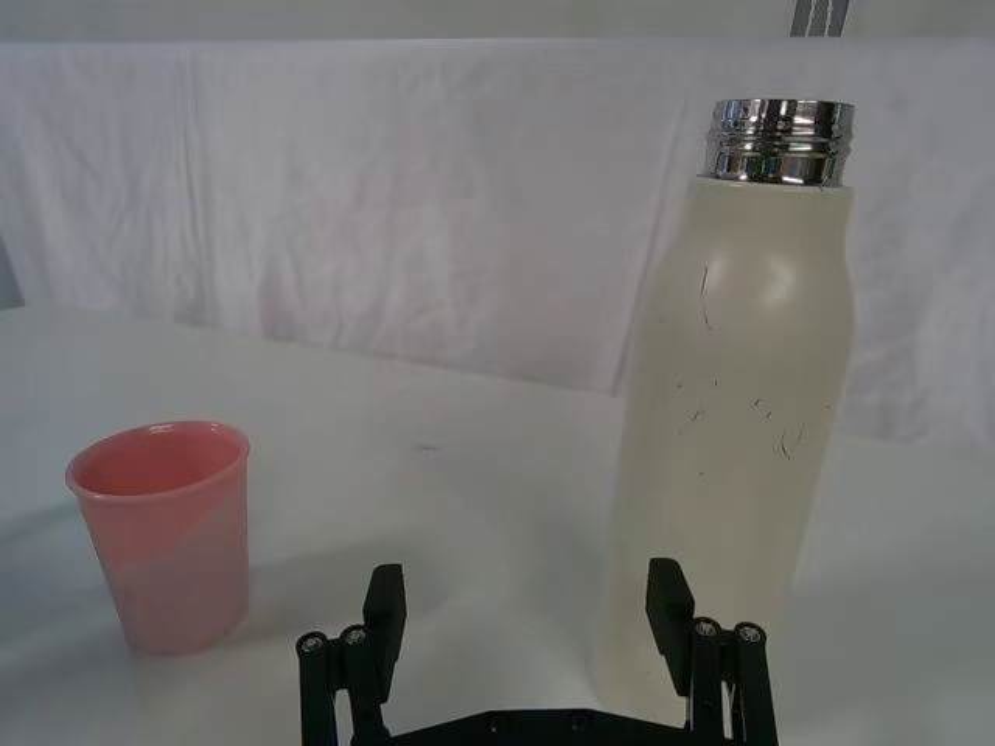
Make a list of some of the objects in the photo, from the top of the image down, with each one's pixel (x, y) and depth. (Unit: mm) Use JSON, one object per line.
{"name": "white cloth", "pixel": [499, 209], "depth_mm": 605}
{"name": "cream metal bottle", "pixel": [740, 353], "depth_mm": 175}
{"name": "pink plastic cup", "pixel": [162, 505], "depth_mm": 228}

